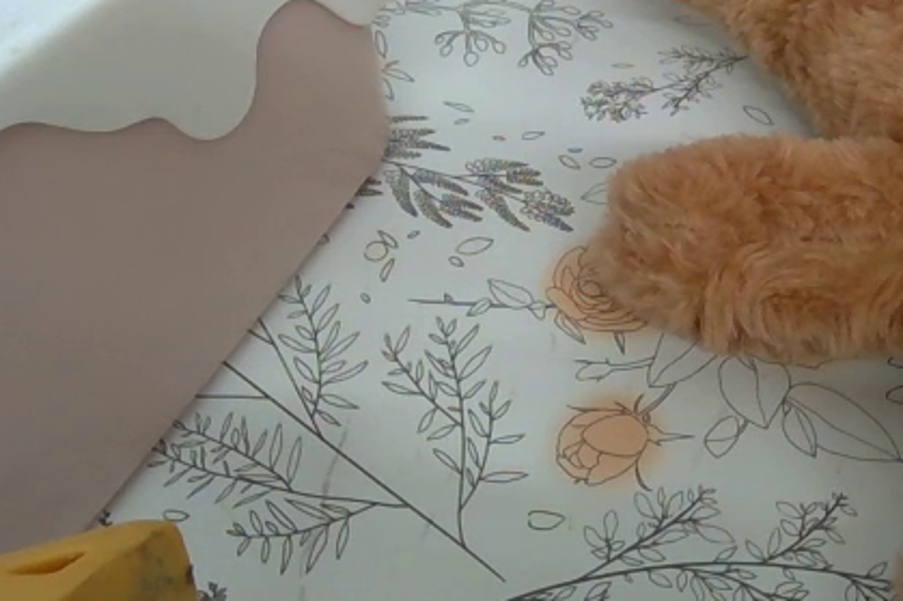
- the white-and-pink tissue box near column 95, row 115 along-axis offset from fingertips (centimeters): 5.0
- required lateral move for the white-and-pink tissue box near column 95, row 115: left
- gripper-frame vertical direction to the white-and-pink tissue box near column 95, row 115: up
